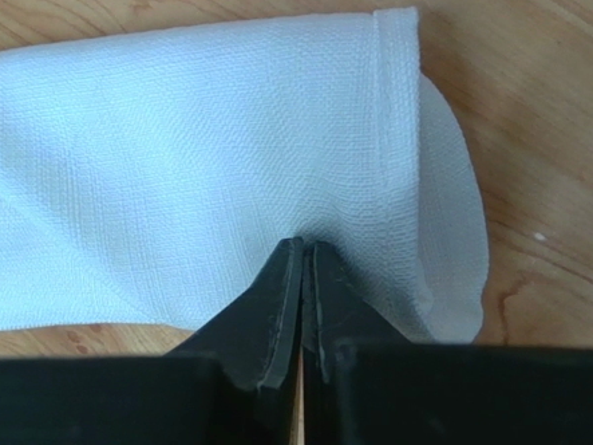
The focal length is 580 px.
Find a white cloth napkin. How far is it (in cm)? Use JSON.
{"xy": [167, 148], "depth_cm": 15.1}
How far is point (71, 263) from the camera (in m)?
0.17
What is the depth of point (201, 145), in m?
0.15
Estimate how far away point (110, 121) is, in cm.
15.5
